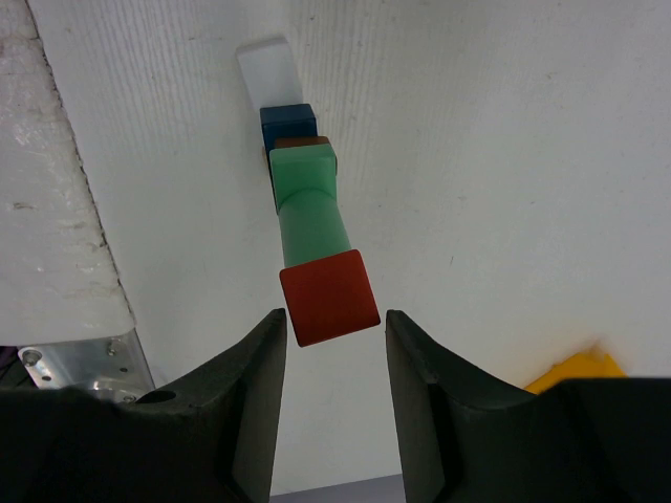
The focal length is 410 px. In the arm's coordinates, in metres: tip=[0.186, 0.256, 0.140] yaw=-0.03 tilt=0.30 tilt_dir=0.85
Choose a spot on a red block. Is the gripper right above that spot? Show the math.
Red block: at (327, 297)
Spot straight below the gripper: (340, 307)
Error right in the image: about -0.005 m
Error up in the image: about 0.008 m
Image right, in the arm's axes = (cos(yaw), sin(yaw)) = (cos(-0.03), sin(-0.03)) = (1.000, -0.030)
Image up, in the arm's axes = (-sin(yaw), cos(yaw)) = (0.030, 1.000)
Move = error right * image right + error up * image up = -0.005 * (1.000, -0.030) + 0.008 * (0.030, 1.000) = (-0.005, 0.008) m
Goal = tip + move = (0.186, 0.256) + (-0.005, 0.008) = (0.181, 0.264) m
Distance to move = sqrt((-0.005)^2 + 0.008^2) = 0.009 m
Lined up (within 0.02 m)? 0.009 < 0.02, so yes
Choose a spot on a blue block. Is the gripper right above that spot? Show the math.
Blue block: at (285, 123)
Spot straight below the gripper: (340, 307)
Error right in the image: about -0.008 m
Error up in the image: about 0.029 m
Image right, in the arm's axes = (cos(yaw), sin(yaw)) = (cos(-0.03), sin(-0.03)) = (1.000, -0.030)
Image up, in the arm's axes = (-sin(yaw), cos(yaw)) = (0.030, 1.000)
Move = error right * image right + error up * image up = -0.008 * (1.000, -0.030) + 0.029 * (0.030, 1.000) = (-0.007, 0.029) m
Goal = tip + move = (0.186, 0.256) + (-0.007, 0.029) = (0.179, 0.285) m
Distance to move = sqrt((-0.007)^2 + 0.029^2) = 0.030 m
Lined up (within 0.02 m)? 0.030 >= 0.02, so no
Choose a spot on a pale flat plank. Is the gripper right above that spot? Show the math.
Pale flat plank: at (264, 65)
Spot straight below the gripper: (340, 307)
Error right in the image: about -0.016 m
Error up in the image: about 0.051 m
Image right, in the arm's axes = (cos(yaw), sin(yaw)) = (cos(-0.03), sin(-0.03)) = (1.000, -0.030)
Image up, in the arm's axes = (-sin(yaw), cos(yaw)) = (0.030, 1.000)
Move = error right * image right + error up * image up = -0.016 * (1.000, -0.030) + 0.051 * (0.030, 1.000) = (-0.014, 0.051) m
Goal = tip + move = (0.186, 0.256) + (-0.014, 0.051) = (0.172, 0.307) m
Distance to move = sqrt((-0.014)^2 + 0.051^2) = 0.053 m
Lined up (within 0.02 m)? 0.053 >= 0.02, so no
